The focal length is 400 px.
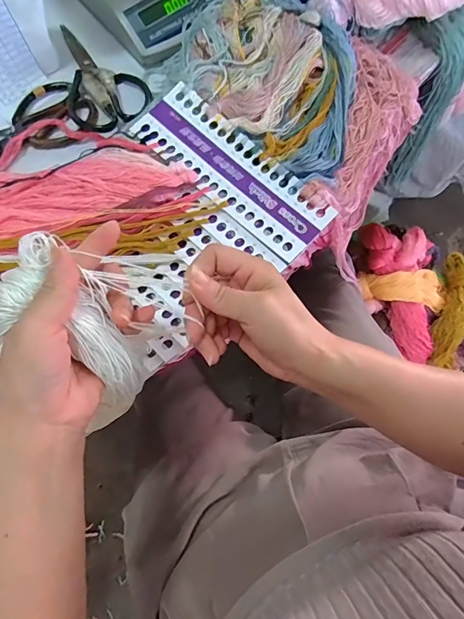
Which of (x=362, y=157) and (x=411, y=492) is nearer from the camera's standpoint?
(x=411, y=492)

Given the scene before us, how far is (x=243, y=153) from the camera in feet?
1.509

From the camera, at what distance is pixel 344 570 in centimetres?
30.4

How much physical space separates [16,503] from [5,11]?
558mm

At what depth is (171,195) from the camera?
440 mm

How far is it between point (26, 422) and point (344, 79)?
49.2 centimetres

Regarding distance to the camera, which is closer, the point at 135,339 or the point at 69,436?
the point at 69,436

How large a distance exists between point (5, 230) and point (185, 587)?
0.421 metres

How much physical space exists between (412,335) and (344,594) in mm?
695

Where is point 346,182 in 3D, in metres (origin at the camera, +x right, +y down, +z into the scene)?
(0.140, -0.156, 0.496)

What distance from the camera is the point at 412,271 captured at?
2.975ft

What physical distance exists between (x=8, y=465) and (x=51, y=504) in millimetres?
42

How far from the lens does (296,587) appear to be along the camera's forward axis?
324 millimetres

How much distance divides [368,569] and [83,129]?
568 mm

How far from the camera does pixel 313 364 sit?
290mm

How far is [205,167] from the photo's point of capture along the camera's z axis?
1.493ft

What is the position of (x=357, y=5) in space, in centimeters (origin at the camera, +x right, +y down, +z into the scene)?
(16.3, -39.6, 52.8)

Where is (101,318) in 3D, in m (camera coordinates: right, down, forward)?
(-0.091, 0.007, 0.282)

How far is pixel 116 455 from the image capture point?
3.368 ft

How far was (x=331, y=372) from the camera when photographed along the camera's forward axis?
29.1cm

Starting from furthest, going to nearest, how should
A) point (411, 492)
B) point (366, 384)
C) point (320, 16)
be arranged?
point (320, 16)
point (411, 492)
point (366, 384)

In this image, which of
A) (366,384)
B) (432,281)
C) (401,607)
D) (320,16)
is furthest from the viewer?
(432,281)

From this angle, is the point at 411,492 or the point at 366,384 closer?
the point at 366,384
